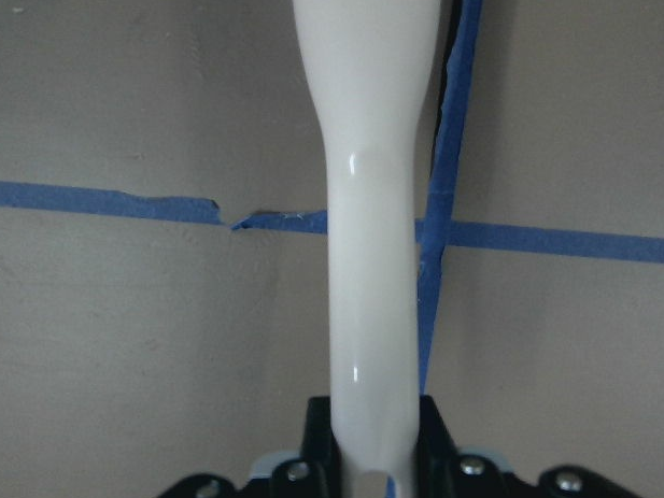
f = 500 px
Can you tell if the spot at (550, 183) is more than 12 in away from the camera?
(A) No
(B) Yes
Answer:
A
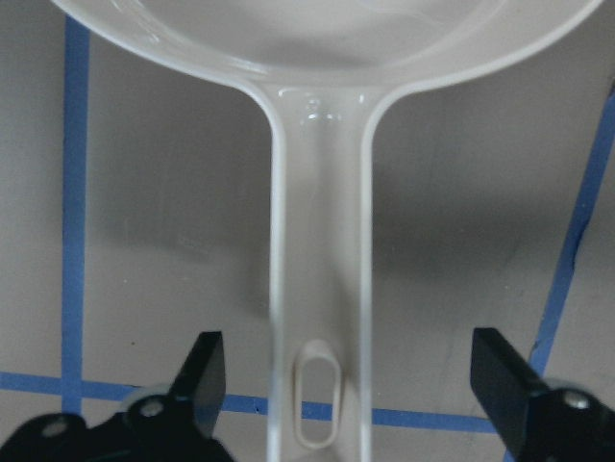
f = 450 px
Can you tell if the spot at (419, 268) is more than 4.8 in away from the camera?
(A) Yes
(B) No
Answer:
A
